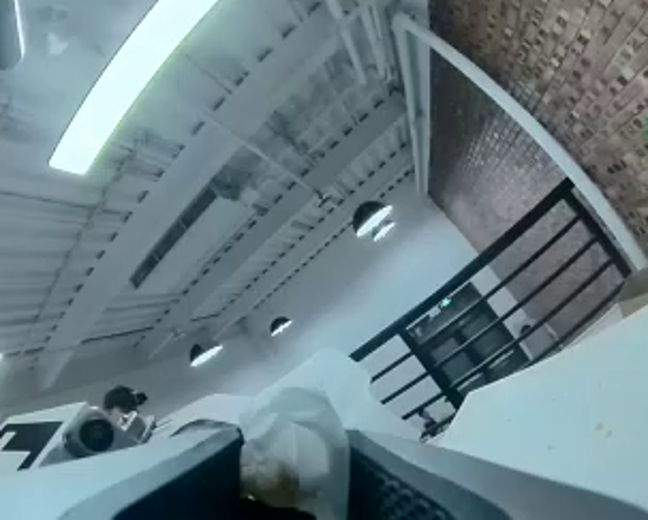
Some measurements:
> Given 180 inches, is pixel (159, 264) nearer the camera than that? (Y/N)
Y
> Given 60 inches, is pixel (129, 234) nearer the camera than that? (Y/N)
N
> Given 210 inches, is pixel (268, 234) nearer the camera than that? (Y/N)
Y
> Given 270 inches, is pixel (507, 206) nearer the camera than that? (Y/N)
Y
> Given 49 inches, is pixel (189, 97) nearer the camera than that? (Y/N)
N
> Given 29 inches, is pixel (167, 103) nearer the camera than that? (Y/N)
N
